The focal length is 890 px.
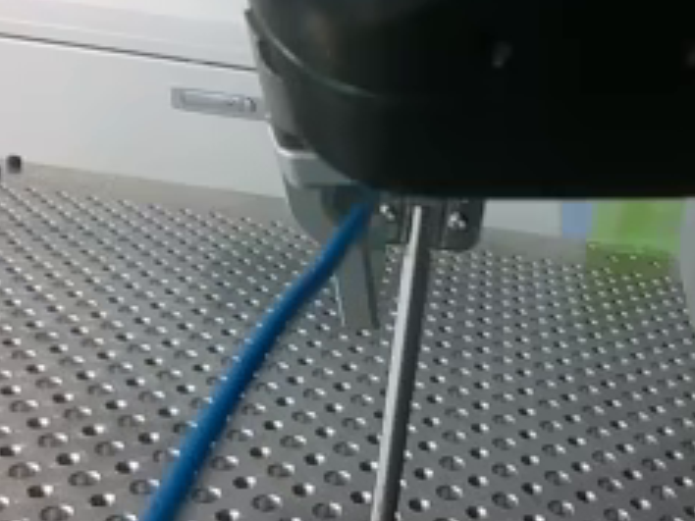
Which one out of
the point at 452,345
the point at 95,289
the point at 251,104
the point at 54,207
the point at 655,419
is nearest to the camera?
the point at 655,419

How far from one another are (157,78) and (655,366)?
2.713 ft

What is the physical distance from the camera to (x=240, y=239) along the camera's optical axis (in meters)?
0.561

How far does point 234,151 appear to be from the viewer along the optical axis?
112.9 centimetres

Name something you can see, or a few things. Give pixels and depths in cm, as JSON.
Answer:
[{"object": "thin post", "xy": [396, 398], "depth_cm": 25.5}]

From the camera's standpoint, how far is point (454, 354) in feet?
1.408

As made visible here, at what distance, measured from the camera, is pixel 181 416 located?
1.151 ft

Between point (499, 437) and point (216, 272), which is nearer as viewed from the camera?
point (499, 437)

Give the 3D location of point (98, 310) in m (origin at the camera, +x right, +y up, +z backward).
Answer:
(-0.116, -0.024, -0.441)

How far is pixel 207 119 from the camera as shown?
112.3 cm

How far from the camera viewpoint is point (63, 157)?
3.826 ft

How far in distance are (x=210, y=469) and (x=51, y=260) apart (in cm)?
22.1

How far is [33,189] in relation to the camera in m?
0.618

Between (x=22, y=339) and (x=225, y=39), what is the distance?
837mm

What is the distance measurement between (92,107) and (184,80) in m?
0.118

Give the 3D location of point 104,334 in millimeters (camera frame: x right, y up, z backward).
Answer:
(-107, -33, -417)

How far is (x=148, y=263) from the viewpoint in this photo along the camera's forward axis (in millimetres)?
508

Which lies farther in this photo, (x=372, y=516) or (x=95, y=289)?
(x=95, y=289)
